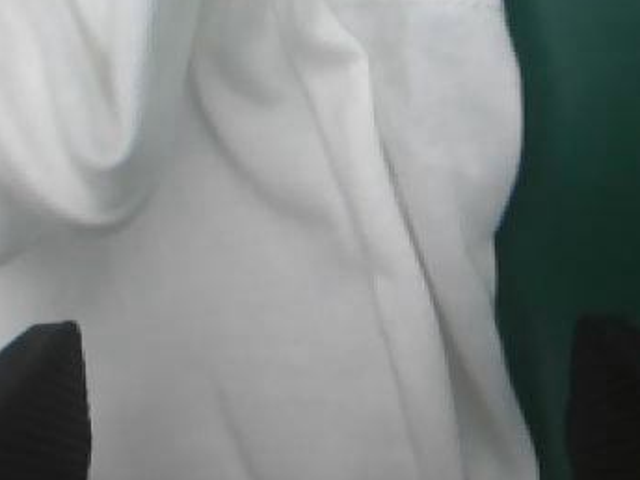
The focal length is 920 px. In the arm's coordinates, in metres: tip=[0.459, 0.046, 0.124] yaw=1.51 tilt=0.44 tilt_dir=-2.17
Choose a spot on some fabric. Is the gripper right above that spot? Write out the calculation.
Fabric: at (133, 84)
Where the gripper would land: (369, 331)
Error right in the image ≈ -0.020 m
Error up in the image ≈ 0.040 m
Image right, in the arm's axes = (cos(yaw), sin(yaw)) = (cos(1.51), sin(1.51)) = (0.061, 0.998)
Image up, in the arm's axes = (-sin(yaw), cos(yaw)) = (-0.998, 0.061)
Move = error right · image right + error up · image up = -0.020 · (0.061, 0.998) + 0.040 · (-0.998, 0.061) = (-0.041, -0.018) m
Target = tip + move = (0.459, 0.046) + (-0.041, -0.018) = (0.418, 0.028) m
Length of the move = √((-0.041)² + (-0.018)²) = 0.045 m
Lined up (within 0.02 m)? 0.045 ≥ 0.02, so no
